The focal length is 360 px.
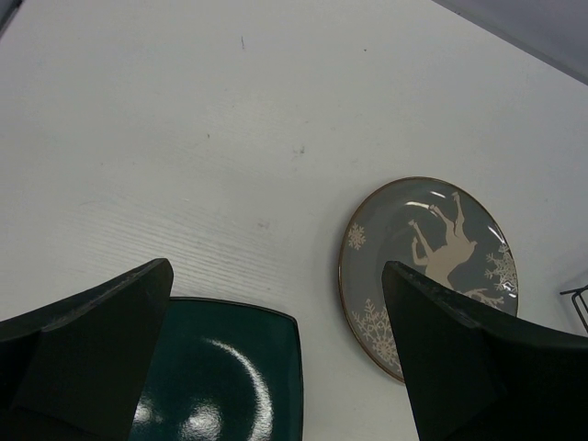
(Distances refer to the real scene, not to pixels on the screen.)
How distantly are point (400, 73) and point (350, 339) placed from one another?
1.041ft

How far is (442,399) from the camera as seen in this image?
0.096 meters

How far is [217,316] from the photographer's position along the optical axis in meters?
0.291

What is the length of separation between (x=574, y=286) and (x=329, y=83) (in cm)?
38.7

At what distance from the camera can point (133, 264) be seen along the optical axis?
0.304 meters

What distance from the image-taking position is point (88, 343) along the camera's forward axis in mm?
87

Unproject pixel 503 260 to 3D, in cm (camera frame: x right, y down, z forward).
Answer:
(23.7, 3.8, 39.5)

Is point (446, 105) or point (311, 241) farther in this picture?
point (446, 105)

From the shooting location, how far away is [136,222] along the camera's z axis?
31.1 cm

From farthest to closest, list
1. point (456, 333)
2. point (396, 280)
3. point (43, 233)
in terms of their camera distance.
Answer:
point (43, 233)
point (396, 280)
point (456, 333)

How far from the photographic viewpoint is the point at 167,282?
14.6 cm

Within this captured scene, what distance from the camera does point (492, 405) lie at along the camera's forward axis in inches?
2.90

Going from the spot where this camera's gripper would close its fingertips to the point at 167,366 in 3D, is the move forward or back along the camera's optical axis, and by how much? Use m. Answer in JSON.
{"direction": "forward", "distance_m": 0.126}

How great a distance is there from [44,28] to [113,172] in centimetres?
15.1

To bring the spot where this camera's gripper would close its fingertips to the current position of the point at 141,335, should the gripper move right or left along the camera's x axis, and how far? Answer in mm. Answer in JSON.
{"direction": "left", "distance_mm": 44}

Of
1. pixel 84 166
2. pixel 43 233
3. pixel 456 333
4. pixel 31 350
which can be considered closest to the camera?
pixel 31 350

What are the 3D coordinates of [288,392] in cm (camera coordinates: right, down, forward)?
(-0.1, 13.8, 29.6)

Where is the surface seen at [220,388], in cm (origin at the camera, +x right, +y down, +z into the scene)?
(-5.5, 12.8, 28.3)

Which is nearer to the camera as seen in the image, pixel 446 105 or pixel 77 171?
pixel 77 171

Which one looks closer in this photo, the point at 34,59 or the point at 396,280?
the point at 396,280

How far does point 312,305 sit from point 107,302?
0.851 feet

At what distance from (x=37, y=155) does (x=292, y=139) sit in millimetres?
231

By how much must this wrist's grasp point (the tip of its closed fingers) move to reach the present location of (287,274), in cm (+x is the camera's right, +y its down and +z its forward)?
(0.3, 2.8, 19.0)

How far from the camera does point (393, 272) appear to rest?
0.457 feet

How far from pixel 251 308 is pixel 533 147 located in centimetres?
43.0

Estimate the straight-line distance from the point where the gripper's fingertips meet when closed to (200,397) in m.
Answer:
0.185

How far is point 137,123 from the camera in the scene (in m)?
0.331
